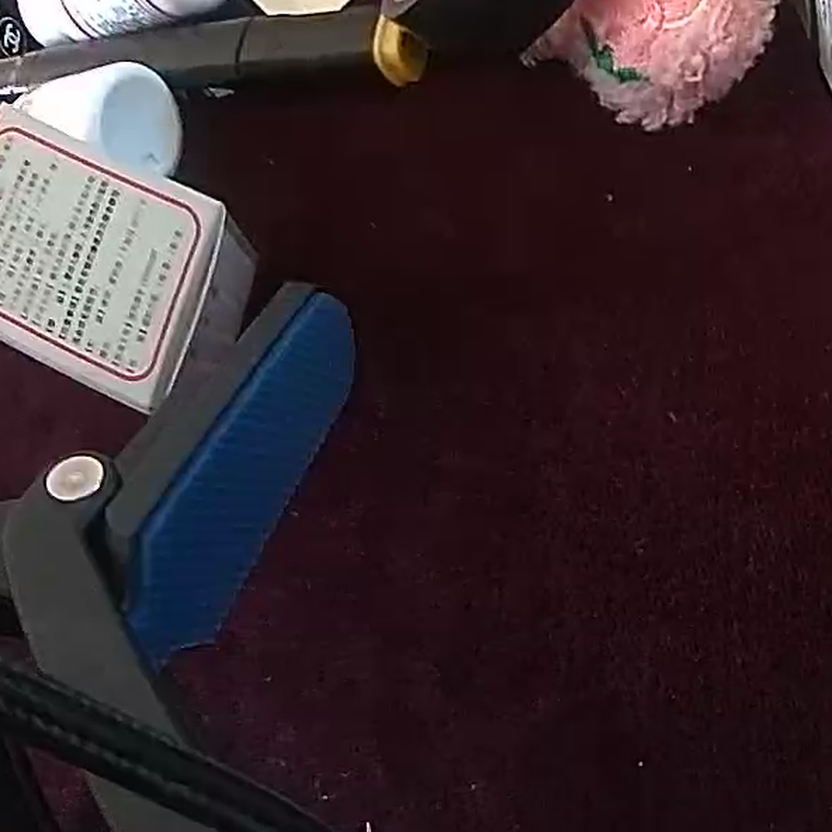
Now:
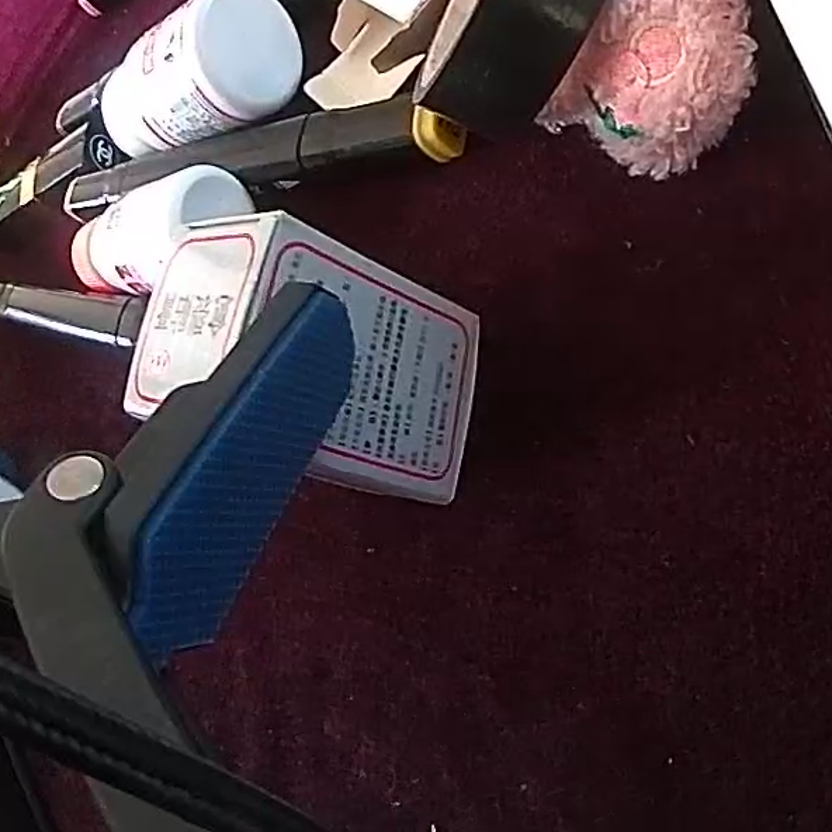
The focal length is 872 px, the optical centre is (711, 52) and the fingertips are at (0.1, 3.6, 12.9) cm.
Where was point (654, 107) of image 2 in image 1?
[664, 52]
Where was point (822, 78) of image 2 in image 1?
out of view
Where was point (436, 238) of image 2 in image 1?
[382, 170]
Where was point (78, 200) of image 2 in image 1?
out of view
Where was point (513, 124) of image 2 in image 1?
[493, 52]
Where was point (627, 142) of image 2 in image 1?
[623, 86]
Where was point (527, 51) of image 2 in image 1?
out of view
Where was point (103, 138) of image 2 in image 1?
[13, 22]
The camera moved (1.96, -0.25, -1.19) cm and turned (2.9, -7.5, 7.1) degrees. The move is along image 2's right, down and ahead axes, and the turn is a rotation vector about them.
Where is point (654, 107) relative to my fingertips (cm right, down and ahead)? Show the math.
Same point in image 1: (664, 52)
Lens distortion: small
Without the rotation = (664, 52) rotated by (-2.9, 7.5, -7.1) degrees = (781, 95)
Disparity in x = 781 - 654 = 127 px
Pixels from centre = 781 - 711 = 70 px
Depth = (focal length · move right - pixels from centre · move ahead) / disparity = (872 · 1.96 - 70 · (-1.19)) / 127 = (1709.12 - (-83.3)) / 127 = 1792.42 / 127 = 14.1 cm
Right of the camera = (x - centre x) · depth / focal length = (654 - 711) · 14.1 / 872 = -0.9 cm
Down from the camera = (y - centre y) · depth / focal length = (107 - 52) · 14.1 / 872 = 0.9 cm
Offset = (right, down, depth) - fingertips = (-0.9, 0.9, 14.1) - (0.1, 3.6, 12.9) = (-1.0, -2.7, 1.2) cm
Would closing now pinch that exact spot? no
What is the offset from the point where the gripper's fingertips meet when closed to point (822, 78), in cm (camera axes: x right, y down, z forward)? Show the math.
Same point in image 1: out of view, so can't triangulate
Estimated depth ≈ 11.2 cm
Right of the camera = (x - centre x) · depth / focal length = (822 - 711) · 11.2 / 872 = 1.4 cm
Down from the camera = (y - centre y) · depth / focal length = (78 - 52) · 11.2 / 872 = 0.3 cm
Offset = (right, down, depth) - fingertips = (1.4, 0.3, 11.2) - (0.1, 3.6, 12.9) = (1.3, -3.3, -1.7) cm
Would closing now pinch that exact spot? no
